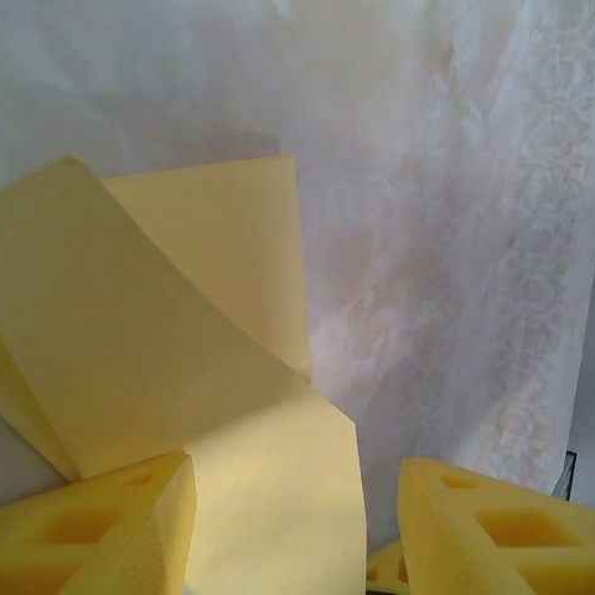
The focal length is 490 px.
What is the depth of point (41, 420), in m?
0.074
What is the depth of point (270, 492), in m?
0.105
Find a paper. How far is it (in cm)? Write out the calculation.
Position in the image: (140, 372)
Edges: (81, 473), (234, 324)
Size in pixels = √((234 − 81)² + (473 − 324)²) = 214 px
True size ≈ 3.6 cm
Distance = focal length × true size ÷ size in pixels = 490 × 3.6 ÷ 214 = 8.2 cm
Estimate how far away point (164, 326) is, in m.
0.083
